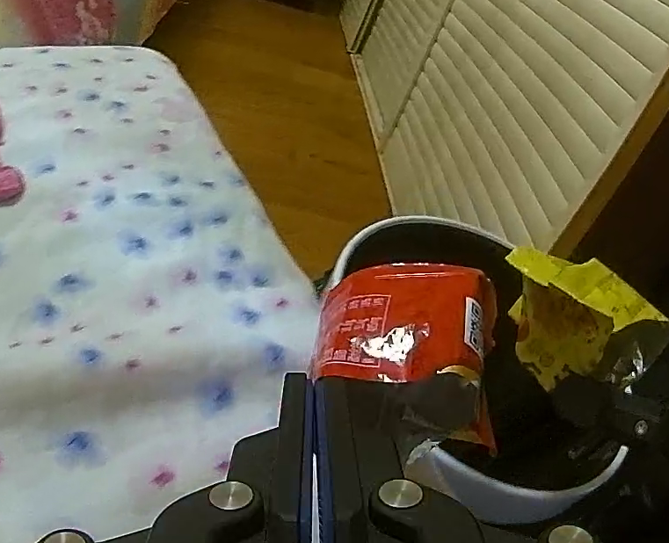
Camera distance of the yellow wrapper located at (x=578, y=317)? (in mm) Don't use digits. one hundred eighty-two millimetres
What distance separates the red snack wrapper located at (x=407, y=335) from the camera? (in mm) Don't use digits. one hundred twenty-eight millimetres
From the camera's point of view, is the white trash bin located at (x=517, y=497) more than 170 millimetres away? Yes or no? yes
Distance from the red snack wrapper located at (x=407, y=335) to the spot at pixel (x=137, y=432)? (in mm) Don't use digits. ninety-seven millimetres
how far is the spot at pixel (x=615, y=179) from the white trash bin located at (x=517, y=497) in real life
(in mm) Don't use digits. four hundred thirty-two millimetres
